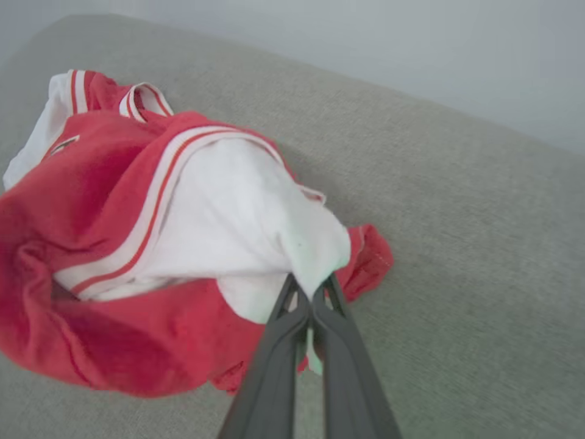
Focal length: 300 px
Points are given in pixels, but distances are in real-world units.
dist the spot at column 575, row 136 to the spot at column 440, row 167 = 7.7 inches
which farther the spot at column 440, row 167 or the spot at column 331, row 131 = the spot at column 331, row 131
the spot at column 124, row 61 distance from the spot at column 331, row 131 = 11.7 inches
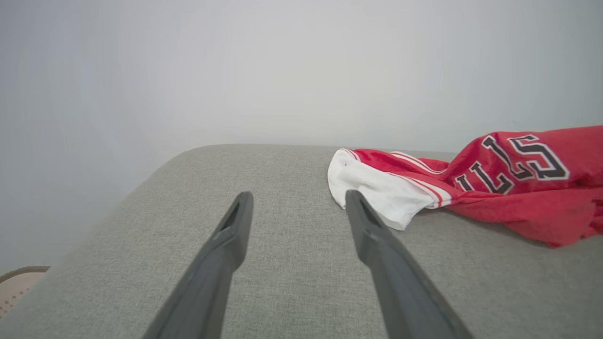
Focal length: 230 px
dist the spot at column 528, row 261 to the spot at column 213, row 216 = 13.4 inches
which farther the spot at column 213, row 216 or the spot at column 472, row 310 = the spot at column 213, row 216
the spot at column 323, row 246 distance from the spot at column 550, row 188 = 8.9 inches
